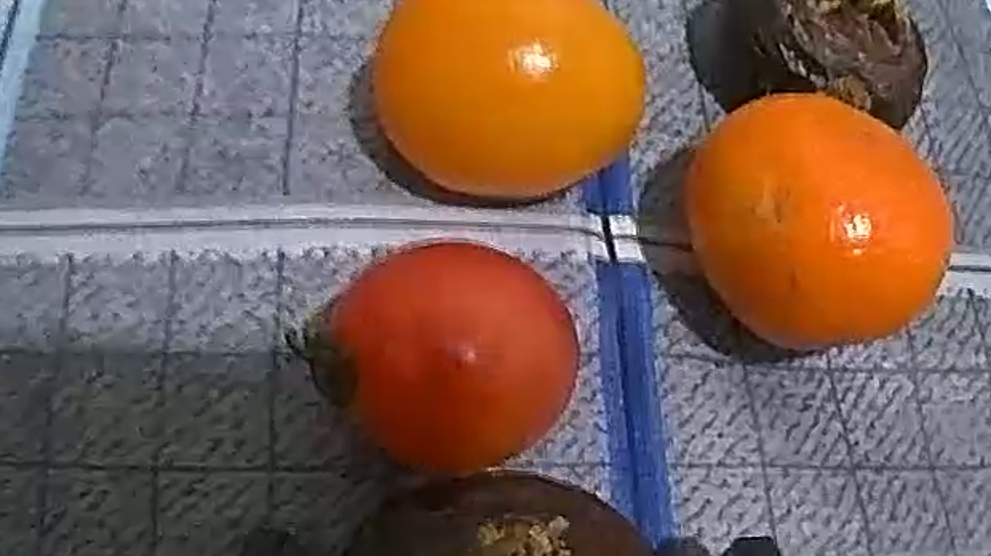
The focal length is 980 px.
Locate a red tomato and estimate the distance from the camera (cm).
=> (453, 355), 11.4 cm
